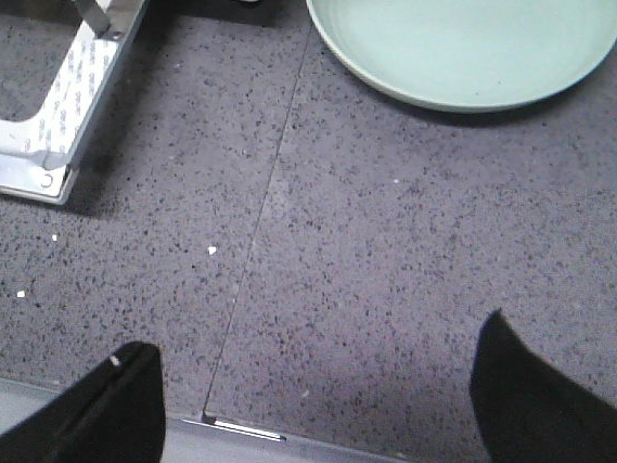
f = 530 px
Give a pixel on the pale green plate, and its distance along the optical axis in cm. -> [465, 37], 35.0 centimetres
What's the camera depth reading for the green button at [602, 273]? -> The camera can't see the green button from here.
